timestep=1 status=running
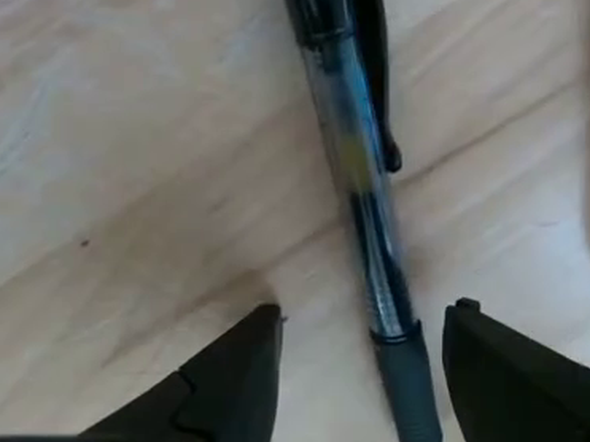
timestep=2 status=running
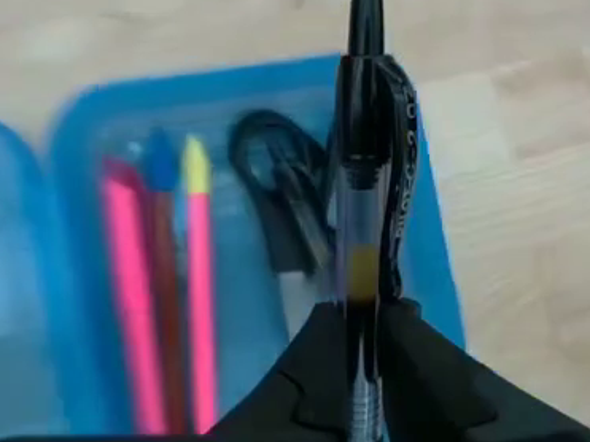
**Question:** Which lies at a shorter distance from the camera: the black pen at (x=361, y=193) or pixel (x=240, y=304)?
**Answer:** black pen at (x=361, y=193)

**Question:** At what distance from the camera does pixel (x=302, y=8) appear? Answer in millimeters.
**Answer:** 223

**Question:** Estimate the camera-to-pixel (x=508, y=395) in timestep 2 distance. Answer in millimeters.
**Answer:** 66

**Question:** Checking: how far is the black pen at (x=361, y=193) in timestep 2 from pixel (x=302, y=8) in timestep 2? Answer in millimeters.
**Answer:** 159

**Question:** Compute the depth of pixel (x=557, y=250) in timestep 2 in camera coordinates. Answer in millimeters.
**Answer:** 237

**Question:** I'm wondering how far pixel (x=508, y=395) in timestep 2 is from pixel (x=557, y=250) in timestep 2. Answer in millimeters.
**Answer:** 196

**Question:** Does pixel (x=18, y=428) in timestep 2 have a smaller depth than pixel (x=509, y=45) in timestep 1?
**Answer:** No

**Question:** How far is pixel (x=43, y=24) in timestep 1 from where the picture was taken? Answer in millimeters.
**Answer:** 77

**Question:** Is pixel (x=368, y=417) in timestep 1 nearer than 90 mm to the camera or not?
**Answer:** No

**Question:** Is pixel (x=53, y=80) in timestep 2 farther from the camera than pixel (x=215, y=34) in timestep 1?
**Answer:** Yes

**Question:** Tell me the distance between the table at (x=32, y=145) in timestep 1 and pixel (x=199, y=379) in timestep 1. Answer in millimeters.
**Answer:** 46

